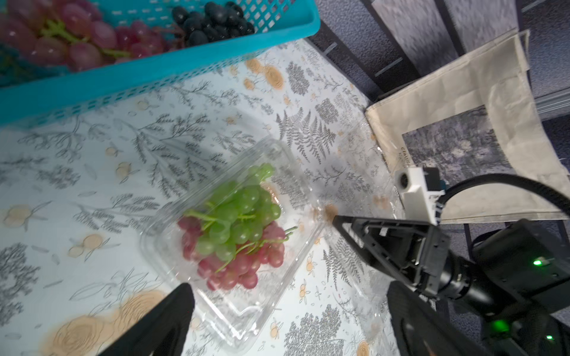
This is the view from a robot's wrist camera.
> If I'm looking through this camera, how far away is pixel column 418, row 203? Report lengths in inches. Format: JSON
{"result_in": 9.8}
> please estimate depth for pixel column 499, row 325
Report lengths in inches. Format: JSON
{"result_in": 8.4}
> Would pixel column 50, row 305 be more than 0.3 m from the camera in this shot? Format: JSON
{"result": false}
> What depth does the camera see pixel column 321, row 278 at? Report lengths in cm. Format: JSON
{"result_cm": 32.9}
